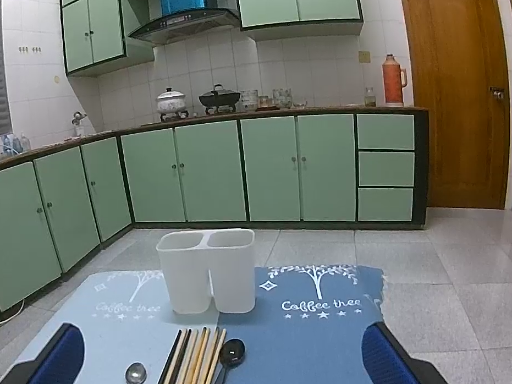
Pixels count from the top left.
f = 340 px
Is the white twin-cup holder seen at (199, 262) too wide for the robot's fingers, which open to 9.9 cm? Format: JSON
Answer: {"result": true}
Could you check if the metal spoon seen at (135, 373) is to the left or right of the black spoon seen at (233, 349) in this image? Format: JSON
Answer: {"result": "left"}
Determine whether the black spoon seen at (233, 349) is down or up from the white twin-cup holder seen at (199, 262) in the image. Format: JSON
Answer: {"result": "down"}
Which direction in the image, down or up, should the metal spoon seen at (135, 373) be moved toward the white twin-cup holder seen at (199, 262)? Format: JSON
Answer: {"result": "up"}
